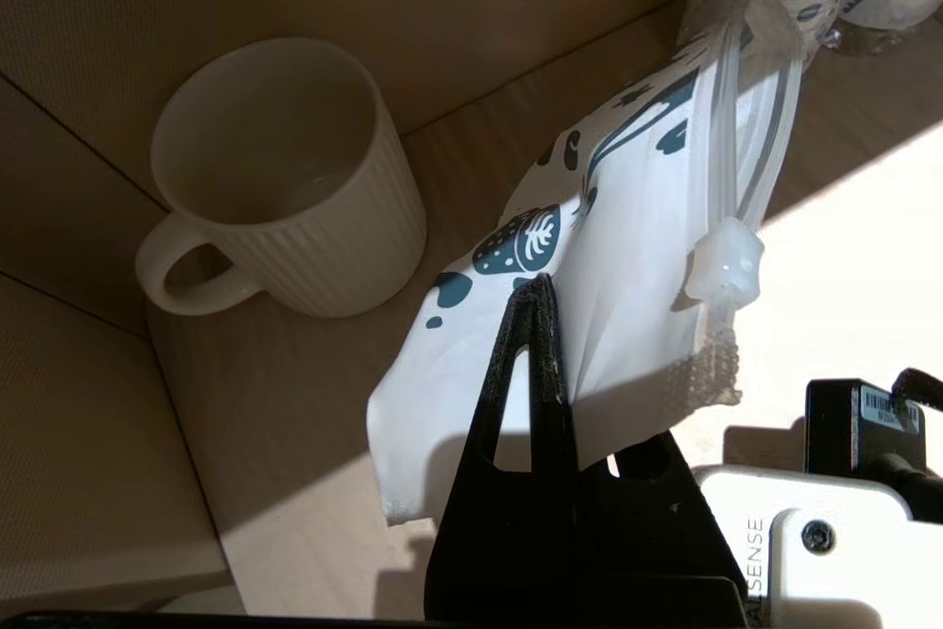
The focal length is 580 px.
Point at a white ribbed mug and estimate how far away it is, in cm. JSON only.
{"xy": [279, 164], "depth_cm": 27.9}
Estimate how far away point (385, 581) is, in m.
0.254
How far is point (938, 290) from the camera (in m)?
0.282
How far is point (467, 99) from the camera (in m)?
0.341
